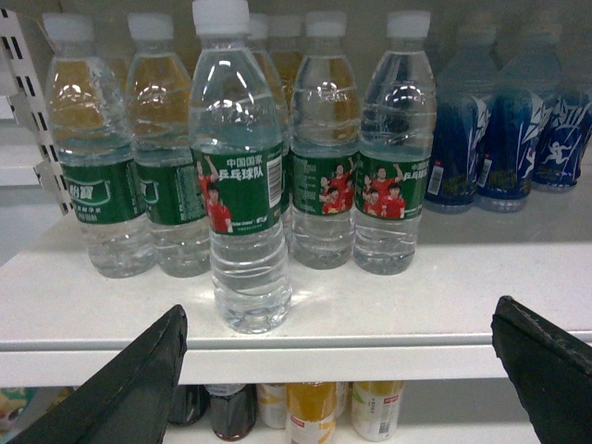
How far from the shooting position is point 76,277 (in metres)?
0.36

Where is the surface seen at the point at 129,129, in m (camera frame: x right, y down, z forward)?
(-0.142, -0.085, 0.301)

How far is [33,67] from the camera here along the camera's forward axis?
50.6 centimetres

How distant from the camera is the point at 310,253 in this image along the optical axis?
36.9cm

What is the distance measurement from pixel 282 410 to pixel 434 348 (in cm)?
29.2

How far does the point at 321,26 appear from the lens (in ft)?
0.93

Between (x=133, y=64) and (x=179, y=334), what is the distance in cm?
27.2

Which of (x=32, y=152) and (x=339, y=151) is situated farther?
(x=32, y=152)

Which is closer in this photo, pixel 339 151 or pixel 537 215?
pixel 339 151

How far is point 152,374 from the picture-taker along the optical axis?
0.260ft

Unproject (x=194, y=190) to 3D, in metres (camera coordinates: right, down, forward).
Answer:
(-0.095, -0.038, 0.323)

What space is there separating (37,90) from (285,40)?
0.40 meters

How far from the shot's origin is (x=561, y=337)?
0.261 feet

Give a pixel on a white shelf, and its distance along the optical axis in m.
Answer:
[388, 314], 0.317 m

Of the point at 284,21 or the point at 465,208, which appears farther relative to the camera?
the point at 465,208

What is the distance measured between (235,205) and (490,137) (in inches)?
14.44

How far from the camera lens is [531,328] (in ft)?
0.28

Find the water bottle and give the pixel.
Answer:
[240, 177]

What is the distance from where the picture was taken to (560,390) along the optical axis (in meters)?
0.08
